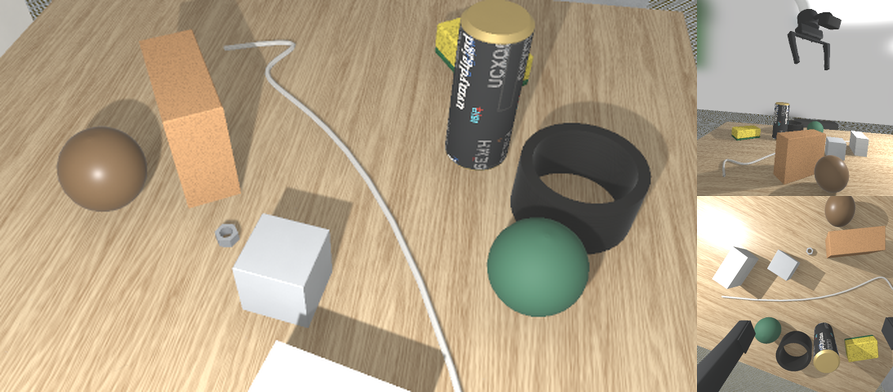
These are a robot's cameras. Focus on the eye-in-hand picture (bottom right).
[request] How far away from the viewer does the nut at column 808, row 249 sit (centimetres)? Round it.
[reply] 33 cm
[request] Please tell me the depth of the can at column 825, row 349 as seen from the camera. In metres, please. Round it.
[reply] 0.25 m
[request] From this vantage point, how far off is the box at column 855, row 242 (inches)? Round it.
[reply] 9 in
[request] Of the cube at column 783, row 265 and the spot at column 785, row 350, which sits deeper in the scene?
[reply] The spot at column 785, row 350
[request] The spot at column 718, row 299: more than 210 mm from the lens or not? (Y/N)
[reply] Y
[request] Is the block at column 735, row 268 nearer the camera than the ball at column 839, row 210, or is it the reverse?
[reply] The ball
